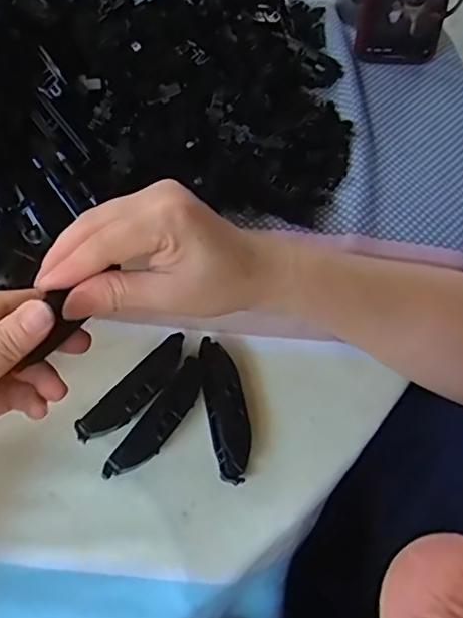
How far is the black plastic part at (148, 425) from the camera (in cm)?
32.3
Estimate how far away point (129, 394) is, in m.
0.33
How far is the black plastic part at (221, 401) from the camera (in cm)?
33.2
